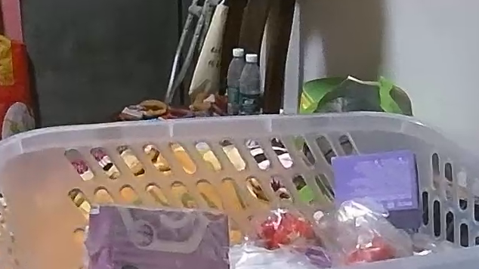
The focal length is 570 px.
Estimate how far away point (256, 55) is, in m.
1.60
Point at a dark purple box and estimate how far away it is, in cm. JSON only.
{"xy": [159, 245], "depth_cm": 25.9}
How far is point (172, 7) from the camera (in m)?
2.67
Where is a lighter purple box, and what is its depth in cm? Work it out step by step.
Location: (378, 181)
Edges: (335, 197), (418, 189)
Size in the image = sqrt((418 - 335)**2 + (197 - 189)**2) = 83 px
Actual size ~ 5.0 cm
Distance = focal length * actual size / size in the image = 570 * 5.0 / 83 = 34.3 cm
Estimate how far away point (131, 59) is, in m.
2.67
